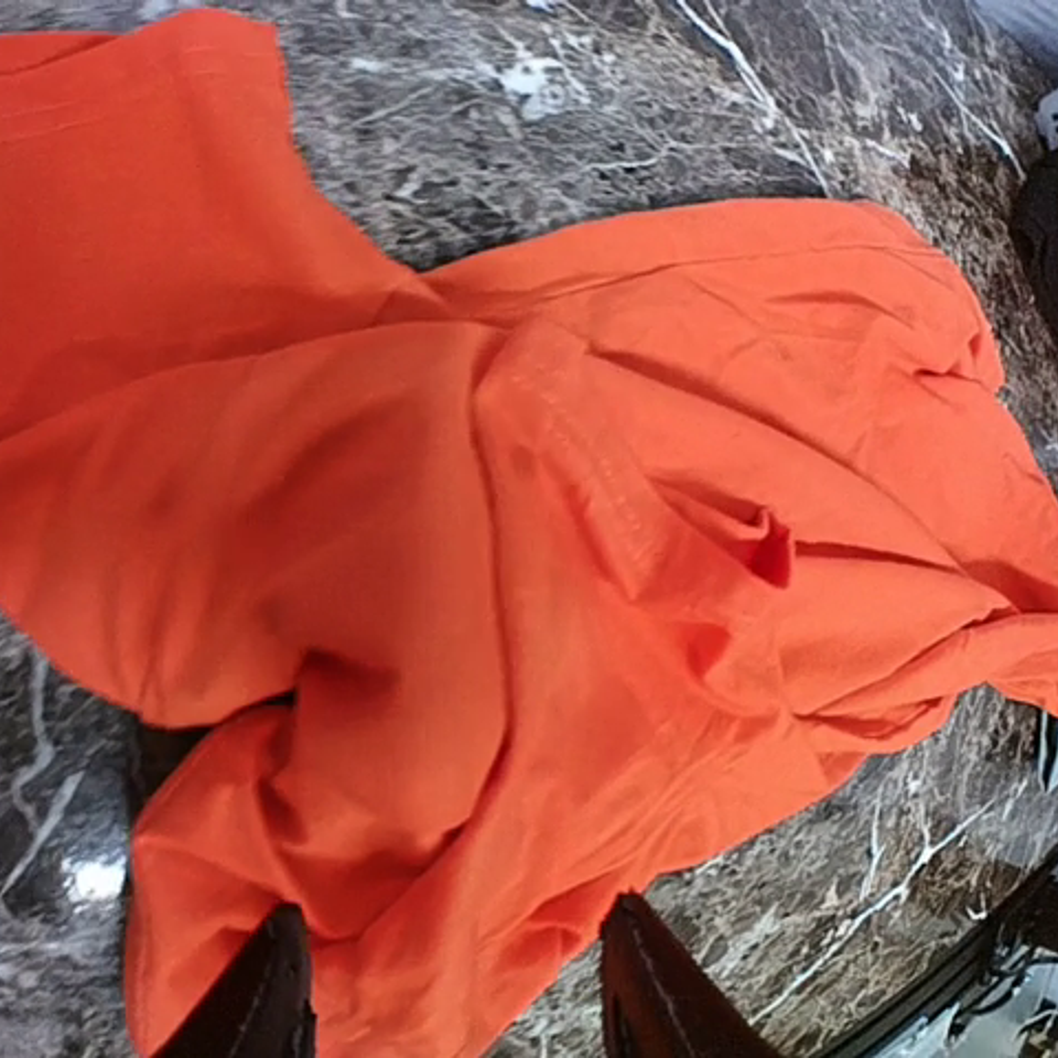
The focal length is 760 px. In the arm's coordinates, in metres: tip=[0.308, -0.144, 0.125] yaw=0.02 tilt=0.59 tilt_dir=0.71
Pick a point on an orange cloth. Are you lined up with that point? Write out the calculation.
Orange cloth: pixel (616, 527)
Going straight down, the gripper lands at: (298, 763)
Offset right in the picture ~ 0.092 m
Offset up in the picture ~ 0.048 m
Picture right, in the arm's axes = (cos(yaw), sin(yaw)) = (cos(0.02), sin(0.02)) = (1.000, 0.020)
Picture up, in the arm's axes = (-sin(yaw), cos(yaw)) = (-0.020, 1.000)
Move = offset right * picture right + offset up * picture up = 0.092 * (1.000, 0.020) + 0.048 * (-0.020, 1.000) = (0.091, 0.050) m
Goal = tip + move = (0.308, -0.144) + (0.091, 0.050) = (0.399, -0.094) m
Length of the move = sqrt(0.091**2 + 0.050**2) = 0.104 m
Lined up (within 0.02 m)? 0.104 >= 0.02, so no
